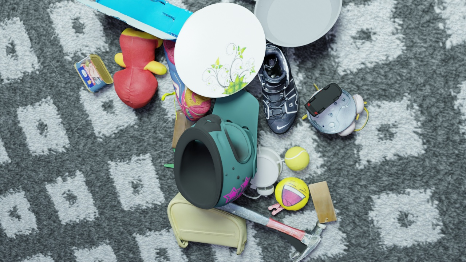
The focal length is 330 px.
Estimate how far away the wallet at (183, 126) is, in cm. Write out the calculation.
Edges: (192, 121), (172, 148)
Physical size ≈ 9.6 cm
Size in pixels = √((192 - 172)² + (148 - 121)²) = 34 px
Depth = focal length · physical size / size in pixels = 330 · 9.6 / 34 = 93.2 cm
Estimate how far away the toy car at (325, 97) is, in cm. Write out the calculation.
Edges: (308, 111), (339, 86)
Physical size ≈ 9.5 cm
Size in pixels = √((339 - 308)² + (111 - 86)²) = 40 px
Depth = focal length · physical size / size in pixels = 330 · 9.5 / 40 = 78.4 cm
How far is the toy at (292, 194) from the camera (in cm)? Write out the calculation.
Edges: (274, 193), (309, 193)
Physical size ≈ 9.6 cm
Size in pixels = 309 - 274 = 35 px
Depth = focal length · physical size / size in pixels = 330 · 9.6 / 35 = 90.5 cm
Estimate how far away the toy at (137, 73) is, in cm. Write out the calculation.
Edges: (134, 29), (134, 108)
Physical size ≈ 21.6 cm
Size in pixels = 108 - 29 = 79 px
Depth = focal length · physical size / size in pixels = 330 · 21.6 / 79 = 90.2 cm
